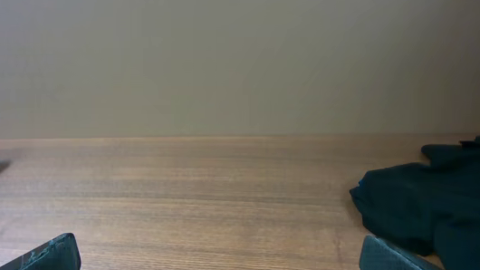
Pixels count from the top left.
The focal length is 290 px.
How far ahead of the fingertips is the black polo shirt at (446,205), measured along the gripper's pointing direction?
About 21.8 cm.
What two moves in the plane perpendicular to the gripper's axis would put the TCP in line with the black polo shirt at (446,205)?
It's 26.5 cm to the right and 14.5 cm down.
